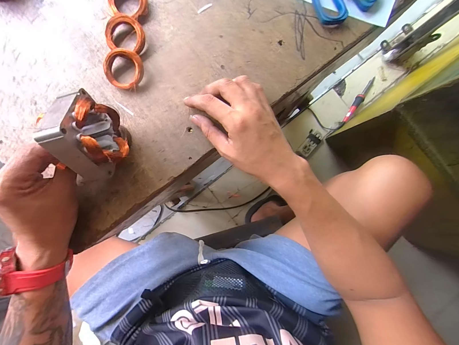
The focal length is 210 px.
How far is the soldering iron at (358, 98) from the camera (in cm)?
77.8
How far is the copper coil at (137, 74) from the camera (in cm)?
27.4
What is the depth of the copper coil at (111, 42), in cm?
28.0
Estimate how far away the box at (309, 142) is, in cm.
77.5
